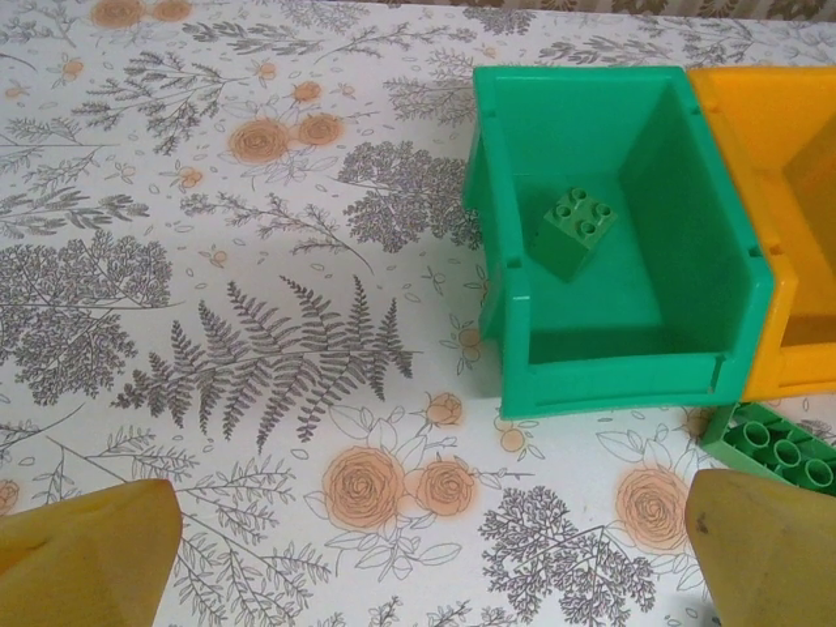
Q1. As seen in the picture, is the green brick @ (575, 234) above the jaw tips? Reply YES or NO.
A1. YES.

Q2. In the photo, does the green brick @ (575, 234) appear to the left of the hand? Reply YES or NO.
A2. NO

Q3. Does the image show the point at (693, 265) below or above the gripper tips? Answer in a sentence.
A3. In the image, the point at (693, 265) is above the gripper tips.

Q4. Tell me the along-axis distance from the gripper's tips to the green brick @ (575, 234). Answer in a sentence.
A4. For the fingertips to be even with the green brick @ (575, 234), the arm must advance 19.8 cm.

